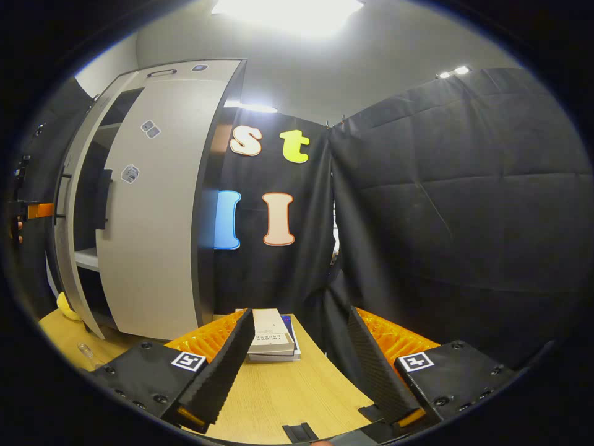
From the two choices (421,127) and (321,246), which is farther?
(321,246)

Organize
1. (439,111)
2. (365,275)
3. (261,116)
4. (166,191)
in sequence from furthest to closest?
(261,116)
(365,275)
(439,111)
(166,191)

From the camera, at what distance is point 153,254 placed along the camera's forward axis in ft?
1.24

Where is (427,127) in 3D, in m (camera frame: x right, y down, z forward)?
(0.535, -0.456, 0.598)

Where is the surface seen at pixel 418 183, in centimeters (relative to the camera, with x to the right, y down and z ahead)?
(46.9, -17.6, 64.8)

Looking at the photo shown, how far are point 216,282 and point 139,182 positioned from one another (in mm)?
708

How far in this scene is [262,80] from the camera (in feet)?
3.58

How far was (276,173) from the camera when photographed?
1.08 meters

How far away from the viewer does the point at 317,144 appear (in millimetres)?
1232

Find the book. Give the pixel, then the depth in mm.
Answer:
(270, 330), 593 mm

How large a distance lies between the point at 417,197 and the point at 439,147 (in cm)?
25.1

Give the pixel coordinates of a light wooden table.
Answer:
(283, 396)

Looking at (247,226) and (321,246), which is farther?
(321,246)

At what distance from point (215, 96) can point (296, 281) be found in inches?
41.70

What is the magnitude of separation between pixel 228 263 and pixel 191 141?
705mm

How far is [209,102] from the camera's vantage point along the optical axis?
0.40 m

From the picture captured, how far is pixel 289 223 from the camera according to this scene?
1090 millimetres

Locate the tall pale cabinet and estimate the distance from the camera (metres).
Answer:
(155,248), 0.379 metres

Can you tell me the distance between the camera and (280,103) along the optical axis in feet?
3.97

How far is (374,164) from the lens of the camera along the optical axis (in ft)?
2.86
